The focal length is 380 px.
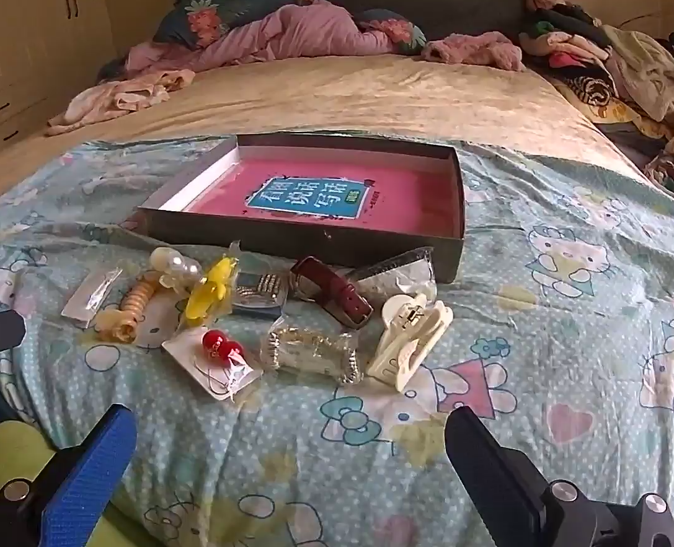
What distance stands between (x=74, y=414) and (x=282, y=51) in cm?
158.8

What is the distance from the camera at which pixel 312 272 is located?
268mm

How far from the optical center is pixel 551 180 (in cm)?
46.7

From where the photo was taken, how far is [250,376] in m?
0.237

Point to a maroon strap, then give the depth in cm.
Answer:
(335,288), 25.3 cm

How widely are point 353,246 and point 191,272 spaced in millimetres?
134

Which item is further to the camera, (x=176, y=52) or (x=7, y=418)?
(x=176, y=52)

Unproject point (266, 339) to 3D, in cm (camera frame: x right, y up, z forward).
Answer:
(-4.6, -4.4, 24.5)

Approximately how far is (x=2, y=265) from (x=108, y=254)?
0.597ft

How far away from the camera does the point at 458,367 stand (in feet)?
0.801

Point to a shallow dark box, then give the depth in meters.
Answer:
(301, 241), 0.312 meters

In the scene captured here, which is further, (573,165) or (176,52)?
(176,52)

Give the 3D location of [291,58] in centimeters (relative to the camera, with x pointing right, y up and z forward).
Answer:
(-16.3, 90.9, 141.2)

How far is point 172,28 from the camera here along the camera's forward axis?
1.200 metres

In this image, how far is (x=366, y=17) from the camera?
139.1cm

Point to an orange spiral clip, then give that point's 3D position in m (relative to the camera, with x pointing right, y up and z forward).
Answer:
[130, 310], at (-0.164, -0.028, 0.272)

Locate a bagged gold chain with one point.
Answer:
[313, 354]

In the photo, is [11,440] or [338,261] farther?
[338,261]

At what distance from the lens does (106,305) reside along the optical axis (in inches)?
11.59

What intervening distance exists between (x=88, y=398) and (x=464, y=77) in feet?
4.089

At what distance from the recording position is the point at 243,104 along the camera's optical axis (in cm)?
80.8
